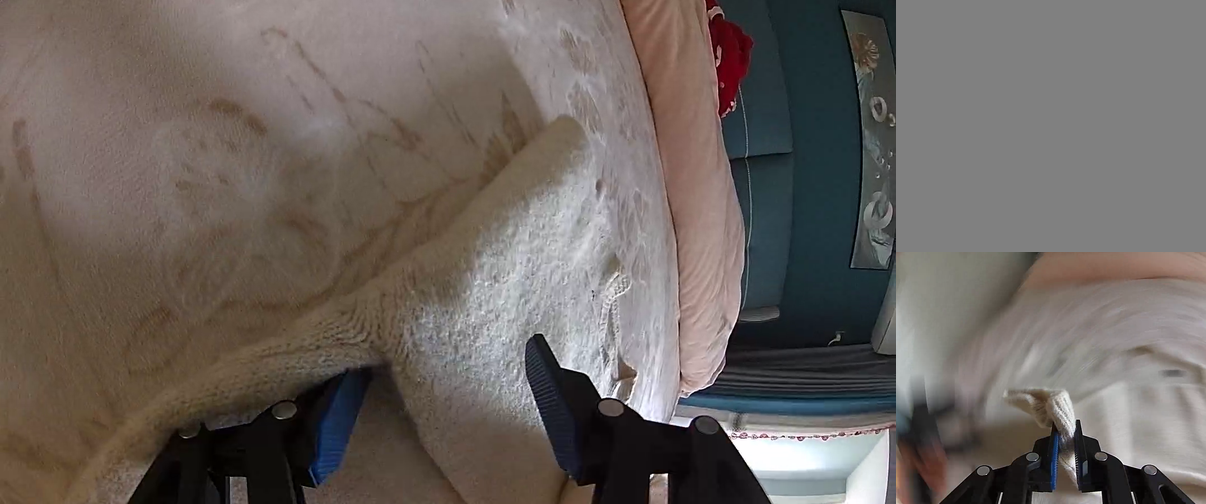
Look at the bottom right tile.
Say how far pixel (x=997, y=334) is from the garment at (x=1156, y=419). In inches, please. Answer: 19 inches
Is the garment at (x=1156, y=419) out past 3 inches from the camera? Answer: Yes
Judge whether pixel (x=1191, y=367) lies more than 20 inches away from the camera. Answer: No
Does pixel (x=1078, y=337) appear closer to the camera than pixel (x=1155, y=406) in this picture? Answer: No
